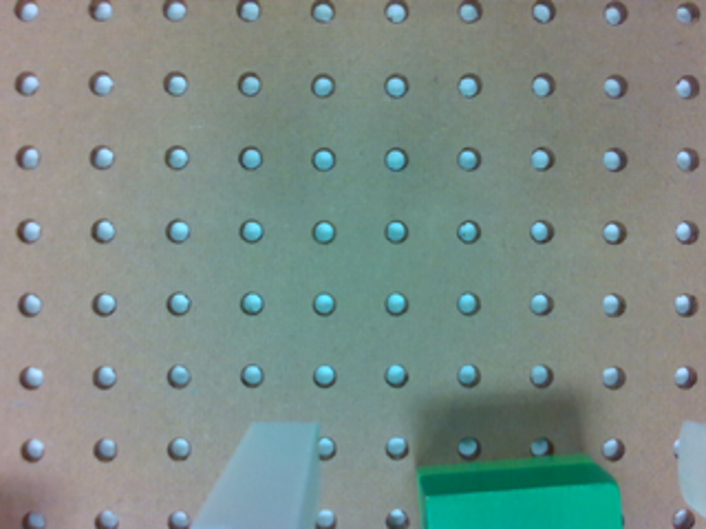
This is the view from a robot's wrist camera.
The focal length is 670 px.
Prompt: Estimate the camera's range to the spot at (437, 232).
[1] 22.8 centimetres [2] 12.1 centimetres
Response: 1

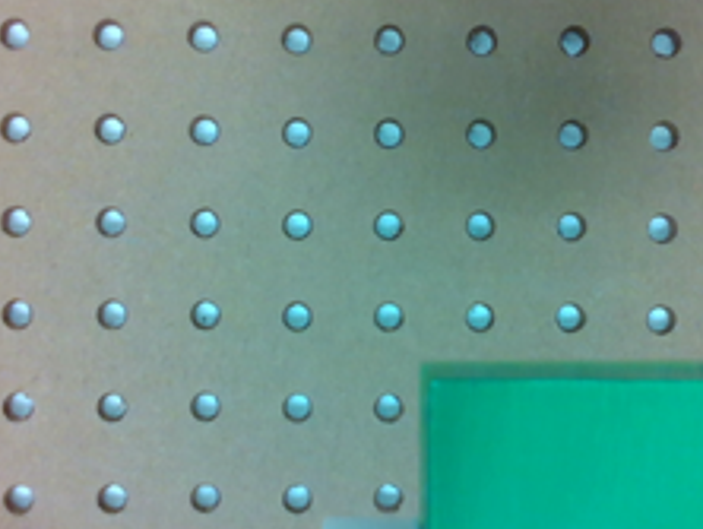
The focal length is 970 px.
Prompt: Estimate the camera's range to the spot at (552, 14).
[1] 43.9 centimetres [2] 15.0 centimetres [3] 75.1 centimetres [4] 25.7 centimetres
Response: 4

